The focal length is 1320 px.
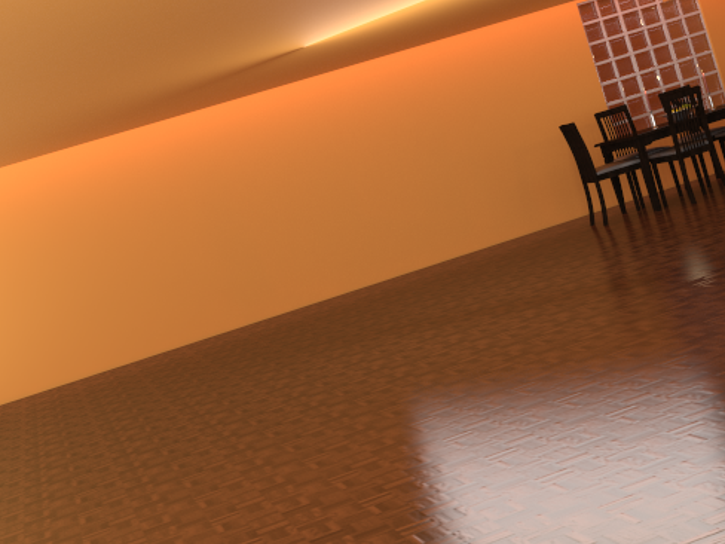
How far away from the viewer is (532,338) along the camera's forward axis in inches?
238

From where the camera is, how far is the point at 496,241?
36.0 ft

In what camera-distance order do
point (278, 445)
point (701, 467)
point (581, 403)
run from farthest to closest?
point (278, 445)
point (581, 403)
point (701, 467)

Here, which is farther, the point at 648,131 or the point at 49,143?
the point at 648,131

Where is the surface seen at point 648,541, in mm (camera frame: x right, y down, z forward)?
(635, 600, 3021)

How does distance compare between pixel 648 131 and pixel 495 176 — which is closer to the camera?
pixel 648 131

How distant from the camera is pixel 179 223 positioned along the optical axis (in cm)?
1031

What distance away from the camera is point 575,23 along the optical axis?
1112cm

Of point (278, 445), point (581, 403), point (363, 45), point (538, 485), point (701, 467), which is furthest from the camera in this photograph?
point (363, 45)

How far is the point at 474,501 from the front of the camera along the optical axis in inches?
147

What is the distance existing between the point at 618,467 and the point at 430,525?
535 millimetres

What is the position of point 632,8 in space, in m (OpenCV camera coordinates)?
(2.28, -2.23, 11.26)

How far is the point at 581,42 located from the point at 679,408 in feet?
24.5

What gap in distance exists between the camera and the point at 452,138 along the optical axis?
1086 centimetres

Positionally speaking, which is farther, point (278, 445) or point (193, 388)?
point (193, 388)

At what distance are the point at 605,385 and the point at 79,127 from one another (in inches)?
181

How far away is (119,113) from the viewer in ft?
26.7

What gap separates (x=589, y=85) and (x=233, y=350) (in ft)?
13.4

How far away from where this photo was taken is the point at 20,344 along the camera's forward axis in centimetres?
1000

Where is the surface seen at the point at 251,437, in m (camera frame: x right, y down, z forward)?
(-0.47, 0.71, 5.64)

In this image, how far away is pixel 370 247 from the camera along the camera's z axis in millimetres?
10693

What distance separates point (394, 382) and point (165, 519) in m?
1.63

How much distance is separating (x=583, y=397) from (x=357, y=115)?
634cm
